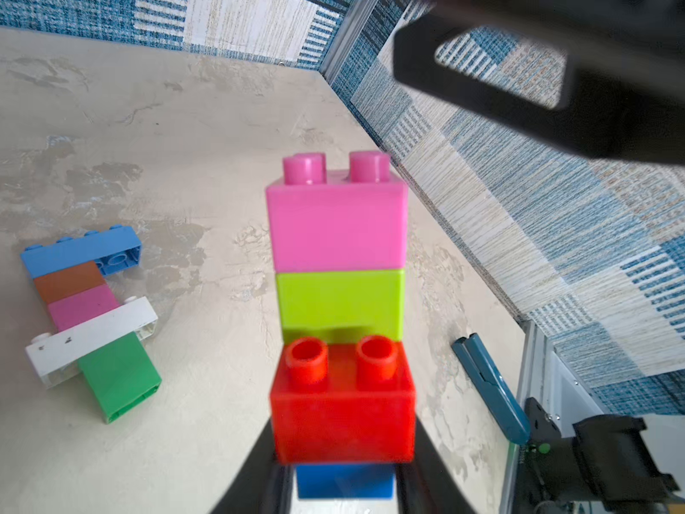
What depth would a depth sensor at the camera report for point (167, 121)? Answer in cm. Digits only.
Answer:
33.7
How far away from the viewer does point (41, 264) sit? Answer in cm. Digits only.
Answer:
18.5
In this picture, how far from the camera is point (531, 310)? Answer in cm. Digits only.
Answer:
61.2
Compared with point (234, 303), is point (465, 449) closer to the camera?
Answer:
No.
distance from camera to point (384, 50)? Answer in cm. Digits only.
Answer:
61.5
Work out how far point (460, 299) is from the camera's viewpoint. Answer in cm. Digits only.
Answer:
50.1
